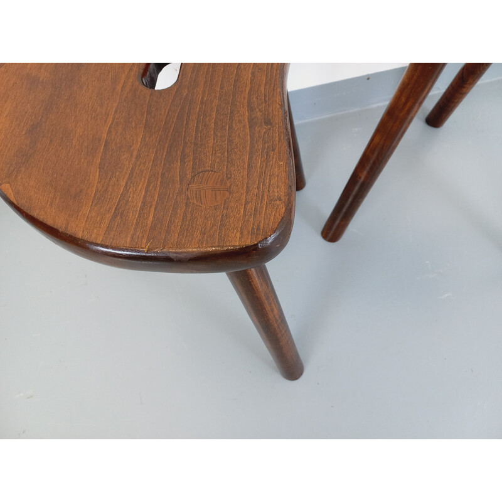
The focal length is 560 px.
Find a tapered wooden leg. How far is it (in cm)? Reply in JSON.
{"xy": [382, 143], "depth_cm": 68.3}
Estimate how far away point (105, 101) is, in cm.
51.9
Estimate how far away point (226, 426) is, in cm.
76.7
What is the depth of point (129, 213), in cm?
47.7
